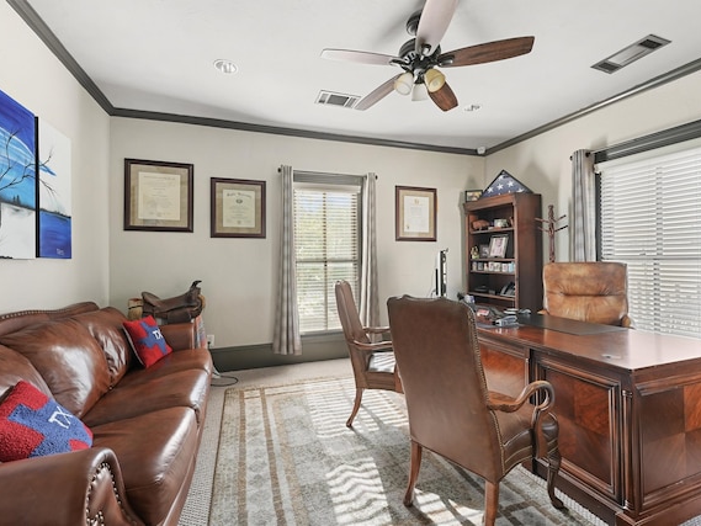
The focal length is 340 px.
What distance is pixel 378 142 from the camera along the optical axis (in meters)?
4.50

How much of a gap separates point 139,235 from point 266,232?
1.32 metres

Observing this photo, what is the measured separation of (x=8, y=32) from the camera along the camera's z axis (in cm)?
188

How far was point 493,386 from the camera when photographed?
89.3 inches

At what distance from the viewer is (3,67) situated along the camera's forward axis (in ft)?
6.02

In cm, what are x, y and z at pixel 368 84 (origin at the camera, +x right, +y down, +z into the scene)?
(16, -162, 313)

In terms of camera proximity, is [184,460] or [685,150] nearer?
[184,460]

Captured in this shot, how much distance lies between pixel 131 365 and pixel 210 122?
265 cm

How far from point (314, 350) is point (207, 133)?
111 inches

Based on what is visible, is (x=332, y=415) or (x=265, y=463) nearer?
(x=265, y=463)

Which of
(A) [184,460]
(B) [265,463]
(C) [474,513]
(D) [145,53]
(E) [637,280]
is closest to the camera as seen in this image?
(A) [184,460]

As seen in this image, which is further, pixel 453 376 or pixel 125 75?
pixel 125 75

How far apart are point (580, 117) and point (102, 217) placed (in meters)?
4.98

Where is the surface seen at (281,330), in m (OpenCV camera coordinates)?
(-0.80, 0.78, 3.95)

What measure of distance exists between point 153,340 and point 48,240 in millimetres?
959

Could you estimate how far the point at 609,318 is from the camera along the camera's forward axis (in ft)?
8.95

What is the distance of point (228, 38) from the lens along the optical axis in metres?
2.41

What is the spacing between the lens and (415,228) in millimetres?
4722

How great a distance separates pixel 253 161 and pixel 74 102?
168 centimetres

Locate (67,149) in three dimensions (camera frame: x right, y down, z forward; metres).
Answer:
(-2.09, -0.84, 2.49)

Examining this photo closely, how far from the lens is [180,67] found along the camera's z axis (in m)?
2.75

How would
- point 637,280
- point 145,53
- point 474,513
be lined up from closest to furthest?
point 474,513
point 145,53
point 637,280

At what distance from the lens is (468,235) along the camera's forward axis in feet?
15.9
